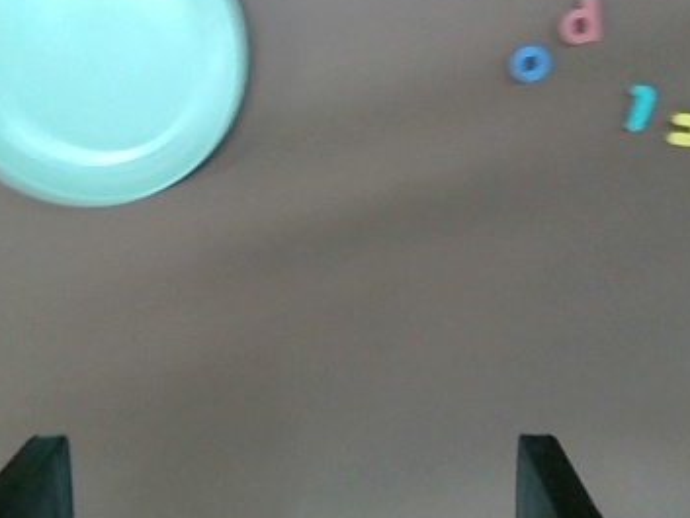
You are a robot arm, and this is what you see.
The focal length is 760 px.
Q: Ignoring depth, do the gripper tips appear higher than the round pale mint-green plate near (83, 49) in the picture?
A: No
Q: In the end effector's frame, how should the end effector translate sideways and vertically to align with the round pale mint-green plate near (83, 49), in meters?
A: Left by 0.163 m; up by 0.110 m
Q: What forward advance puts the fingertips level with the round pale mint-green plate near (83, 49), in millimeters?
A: 345 mm
